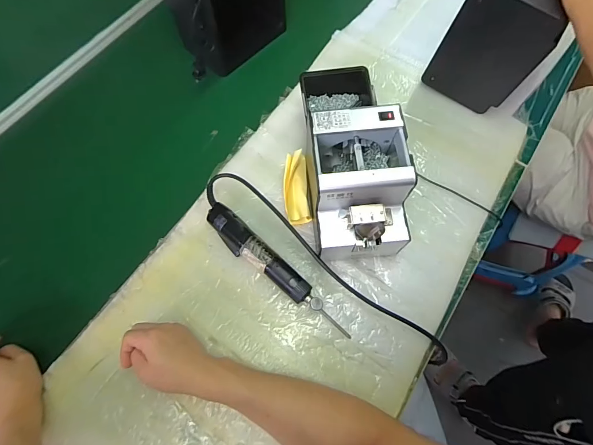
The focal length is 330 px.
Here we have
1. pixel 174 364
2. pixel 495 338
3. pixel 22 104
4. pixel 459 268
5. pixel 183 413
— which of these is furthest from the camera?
pixel 495 338

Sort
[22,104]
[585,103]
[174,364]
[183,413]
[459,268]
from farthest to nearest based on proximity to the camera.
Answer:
[585,103], [22,104], [459,268], [183,413], [174,364]

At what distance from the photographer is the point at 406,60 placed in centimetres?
67.6

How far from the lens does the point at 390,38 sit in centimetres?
69.6

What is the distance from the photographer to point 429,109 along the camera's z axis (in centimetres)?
63.1

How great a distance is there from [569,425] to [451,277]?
0.250 meters

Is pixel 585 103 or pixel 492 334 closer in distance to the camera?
pixel 585 103

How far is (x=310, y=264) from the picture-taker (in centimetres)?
52.8

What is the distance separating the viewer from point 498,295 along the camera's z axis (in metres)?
1.241

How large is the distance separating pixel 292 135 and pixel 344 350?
375mm

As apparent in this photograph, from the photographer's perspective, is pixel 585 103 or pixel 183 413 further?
pixel 585 103

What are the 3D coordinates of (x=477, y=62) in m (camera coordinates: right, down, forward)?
(0.299, -0.264, 0.558)

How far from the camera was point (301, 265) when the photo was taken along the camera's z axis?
52.5cm

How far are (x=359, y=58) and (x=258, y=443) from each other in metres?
0.687

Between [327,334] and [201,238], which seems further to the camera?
[201,238]

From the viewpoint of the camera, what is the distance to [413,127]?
61.1cm

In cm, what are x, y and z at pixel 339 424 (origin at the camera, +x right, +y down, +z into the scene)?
(4.9, 23.0, 38.4)

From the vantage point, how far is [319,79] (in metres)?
0.614

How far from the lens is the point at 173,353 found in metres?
0.409

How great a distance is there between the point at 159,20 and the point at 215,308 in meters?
0.657

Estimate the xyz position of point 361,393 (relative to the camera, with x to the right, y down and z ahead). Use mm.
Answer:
(88, 233, 457)

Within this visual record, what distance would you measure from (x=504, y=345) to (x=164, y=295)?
1192 mm

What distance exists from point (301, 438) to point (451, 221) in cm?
38.6
